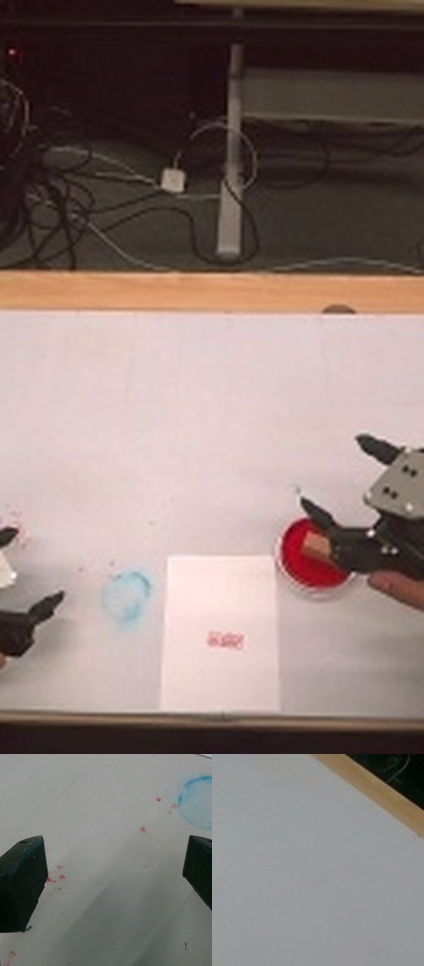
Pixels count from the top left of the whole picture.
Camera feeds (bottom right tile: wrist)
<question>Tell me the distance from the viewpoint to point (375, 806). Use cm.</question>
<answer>45.1 centimeters.</answer>
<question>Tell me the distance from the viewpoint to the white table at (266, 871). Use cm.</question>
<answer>30.9 centimeters.</answer>
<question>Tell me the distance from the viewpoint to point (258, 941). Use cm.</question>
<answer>25.5 centimeters.</answer>
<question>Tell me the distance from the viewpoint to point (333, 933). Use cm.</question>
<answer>28.4 centimeters.</answer>
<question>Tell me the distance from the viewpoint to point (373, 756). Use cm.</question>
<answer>189.2 centimeters.</answer>
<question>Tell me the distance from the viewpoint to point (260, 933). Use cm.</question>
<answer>26.0 centimeters.</answer>
